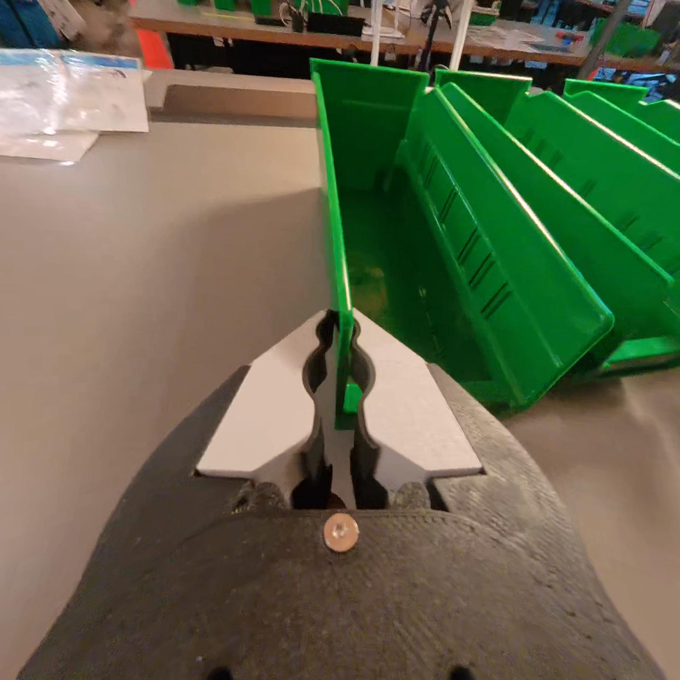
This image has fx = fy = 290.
Given 3 inches, is the spot at pixel (531, 337) nearer the camera than that? No.
How far back from the lens is the spot at pixel (599, 535)? No need to be exact. 6 inches.
Find the distance between the spot at pixel (143, 392) and the camera. No need to be exact. 7 inches.
Tell me how far into the scene the spot at pixel (68, 134) sits, measured from the camera. No need to be exact. 13 inches.
What's the 3D distance the spot at pixel (28, 129) to the spot at pixel (67, 329)? No need to be exact. 12 inches.
Compare the spot at pixel (666, 327) with the spot at pixel (28, 129): which one is closer to the camera? The spot at pixel (666, 327).
Depth estimate for the spot at pixel (67, 329), please. No need to be exact. 8 inches.
